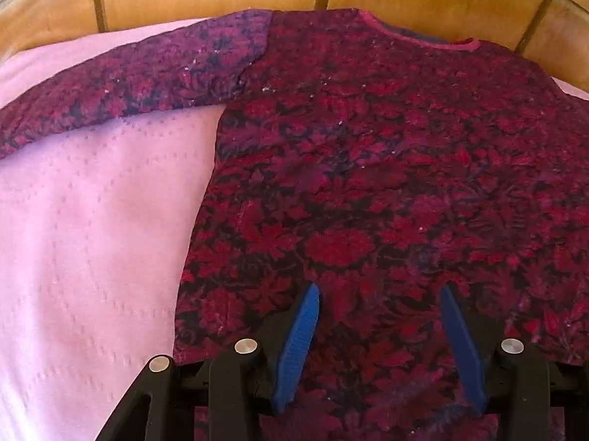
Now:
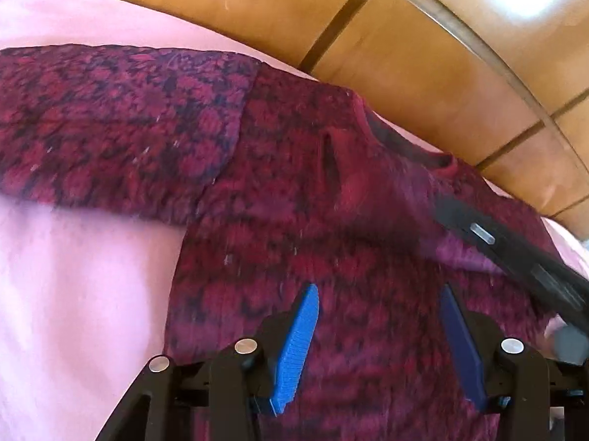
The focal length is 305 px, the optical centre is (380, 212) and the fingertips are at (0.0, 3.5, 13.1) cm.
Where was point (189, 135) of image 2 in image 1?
[226, 47]
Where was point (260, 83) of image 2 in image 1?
[275, 18]
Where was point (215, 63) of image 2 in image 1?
[235, 17]
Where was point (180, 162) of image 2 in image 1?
[222, 58]
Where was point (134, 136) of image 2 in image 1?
[183, 60]
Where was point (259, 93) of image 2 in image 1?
[277, 22]
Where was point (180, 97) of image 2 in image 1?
[214, 38]
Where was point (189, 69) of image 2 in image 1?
[215, 24]
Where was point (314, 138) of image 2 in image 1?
[331, 36]
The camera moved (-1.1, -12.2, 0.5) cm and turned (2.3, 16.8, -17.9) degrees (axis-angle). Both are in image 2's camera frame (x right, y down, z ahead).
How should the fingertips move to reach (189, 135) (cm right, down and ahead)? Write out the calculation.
Same point in image 1: (226, 47)
Lens distortion: too large to triangulate
Estimated depth ~ 16.7 cm
Right of the camera ~ -12.6 cm
Down from the camera ~ -5.0 cm
Offset = (right, down, depth) - fingertips = (-12.6, -5.0, 16.7) - (0.0, 3.5, 13.1) = (-12.6, -8.5, 3.6) cm
Between the fingers? no
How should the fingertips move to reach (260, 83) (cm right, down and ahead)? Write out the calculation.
Same point in image 1: (275, 18)
Lens distortion: too large to triangulate
Estimated depth ~ 24.0 cm
Right of the camera ~ -10.8 cm
Down from the camera ~ -11.6 cm
Offset = (right, down, depth) - fingertips = (-10.8, -11.6, 24.0) - (0.0, 3.5, 13.1) = (-10.8, -15.1, 10.9) cm
Between the fingers? no
